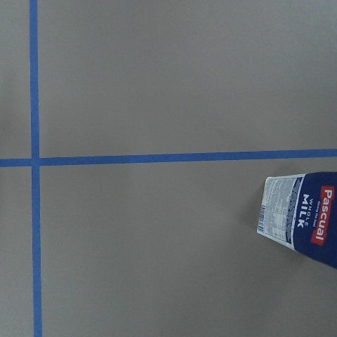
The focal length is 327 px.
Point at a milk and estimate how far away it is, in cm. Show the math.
Location: (323, 221)
Edges: (320, 172), (320, 262)
Apparent size = 262 - 172 = 90 px
Actual size ≈ 7.5 cm
Depth = focal length · actual size / apparent size = 327 · 7.5 / 90 = 27.2 cm
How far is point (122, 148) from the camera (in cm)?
40.9
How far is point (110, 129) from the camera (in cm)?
41.0
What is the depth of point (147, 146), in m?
0.409
